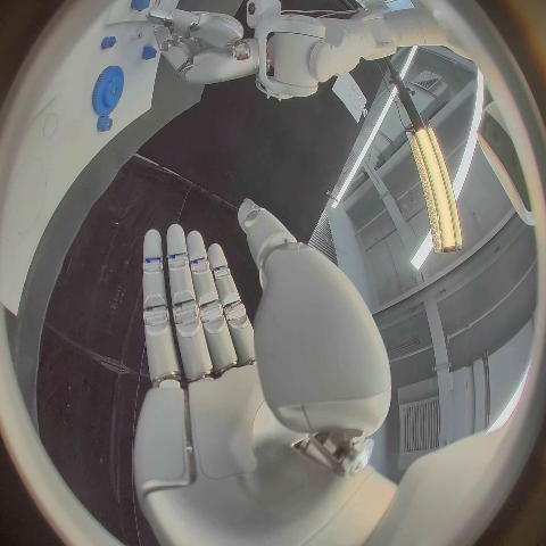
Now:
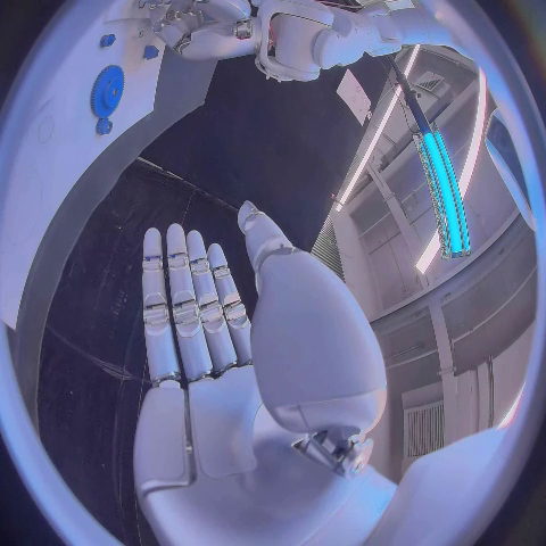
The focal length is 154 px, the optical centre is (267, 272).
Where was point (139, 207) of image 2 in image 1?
[136, 203]
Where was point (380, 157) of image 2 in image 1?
[377, 155]
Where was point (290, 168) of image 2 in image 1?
[286, 165]
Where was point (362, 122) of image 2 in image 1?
[357, 119]
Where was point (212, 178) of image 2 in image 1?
[208, 174]
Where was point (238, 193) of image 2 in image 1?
[234, 190]
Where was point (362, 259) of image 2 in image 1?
[358, 256]
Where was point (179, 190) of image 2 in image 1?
[175, 186]
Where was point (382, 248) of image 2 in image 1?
[378, 245]
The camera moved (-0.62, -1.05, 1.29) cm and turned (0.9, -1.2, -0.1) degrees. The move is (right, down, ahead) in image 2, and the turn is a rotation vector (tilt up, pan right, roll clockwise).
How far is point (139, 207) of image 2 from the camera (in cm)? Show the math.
Same point in image 1: (136, 203)
Lens distortion: too large to triangulate
Depth ≈ 61.5 cm
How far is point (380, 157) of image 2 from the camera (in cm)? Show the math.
Same point in image 1: (377, 155)
Lens distortion: too large to triangulate
Depth ≈ 226.0 cm
